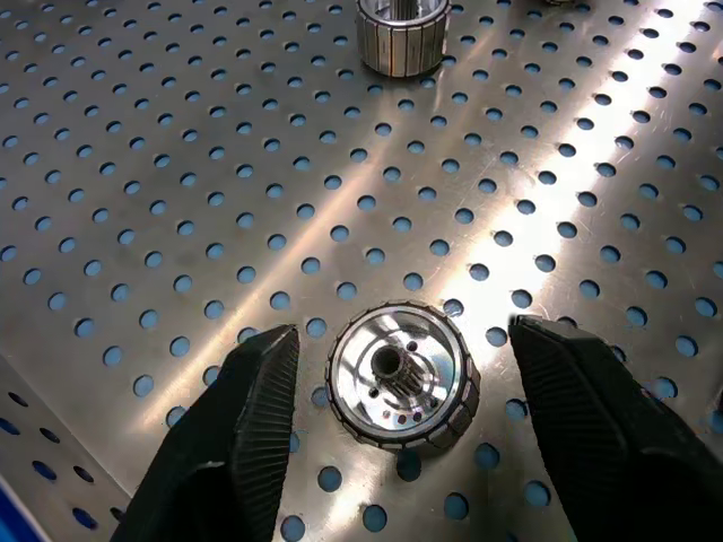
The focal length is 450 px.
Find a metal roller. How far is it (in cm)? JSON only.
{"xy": [400, 33], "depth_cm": 17.5}
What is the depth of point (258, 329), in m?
0.155
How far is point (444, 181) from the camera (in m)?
0.175
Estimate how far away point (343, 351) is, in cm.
12.3
